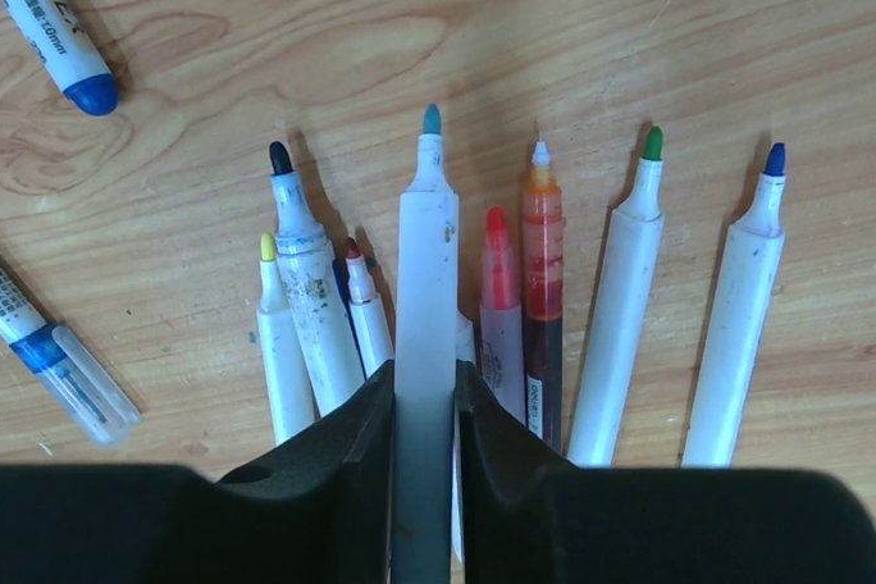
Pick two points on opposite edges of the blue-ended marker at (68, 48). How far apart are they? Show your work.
True size ≈ 1.1 cm
Opposite edges: (44, 64), (87, 36)
Size in the image = √((87 − 44)² + (64 − 36)²) = 51 px
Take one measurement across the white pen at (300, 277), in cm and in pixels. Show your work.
True size ≈ 1.3 cm
Opposite edges: (283, 282), (333, 270)
Size in the image = √((333 − 283)² + (282 − 270)²) = 51 px
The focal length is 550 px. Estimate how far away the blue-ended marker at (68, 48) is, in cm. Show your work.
Depth = focal length × true size / size in the image = 550 × 1.1 / 51 = 11.9 cm
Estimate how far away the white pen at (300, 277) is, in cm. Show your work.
Depth = focal length × true size / size in the image = 550 × 1.3 / 51 = 14.0 cm
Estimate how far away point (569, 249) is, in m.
0.14
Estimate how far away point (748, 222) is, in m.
0.13
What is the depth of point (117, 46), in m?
0.13
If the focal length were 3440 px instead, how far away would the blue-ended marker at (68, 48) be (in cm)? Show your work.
Depth = focal length × true size / size in the image = 3440 × 1.1 / 51 = 74.2 cm
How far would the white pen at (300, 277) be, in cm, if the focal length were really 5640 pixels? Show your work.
Depth = focal length × true size / size in the image = 5640 × 1.3 / 51 = 143.8 cm
